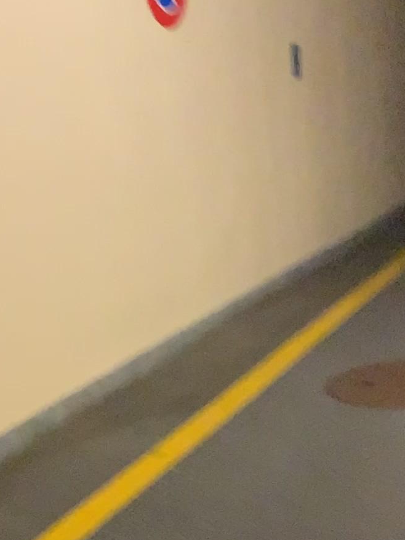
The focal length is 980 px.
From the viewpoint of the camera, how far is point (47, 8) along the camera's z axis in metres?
4.65

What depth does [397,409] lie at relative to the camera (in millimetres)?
4351

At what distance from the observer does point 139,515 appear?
3.48m

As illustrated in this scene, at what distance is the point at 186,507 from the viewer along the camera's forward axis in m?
3.52

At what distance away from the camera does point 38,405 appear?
4.51 meters

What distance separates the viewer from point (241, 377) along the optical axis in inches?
196
